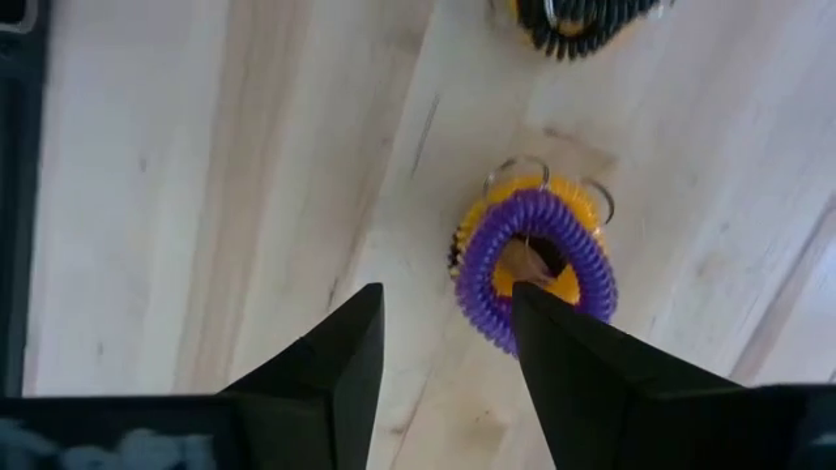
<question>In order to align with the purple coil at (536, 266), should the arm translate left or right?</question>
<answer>right</answer>
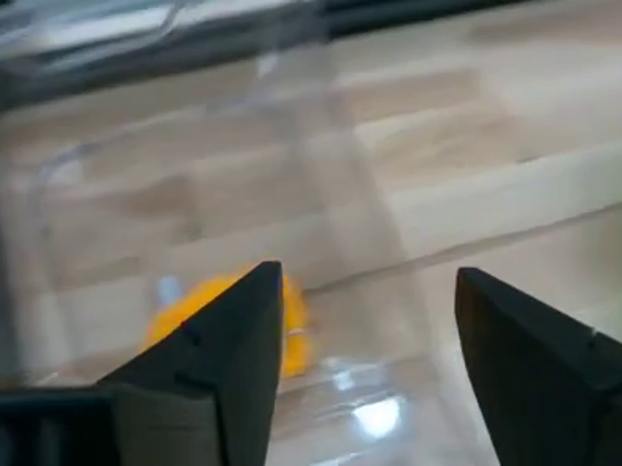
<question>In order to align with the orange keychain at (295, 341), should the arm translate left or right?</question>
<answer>left</answer>
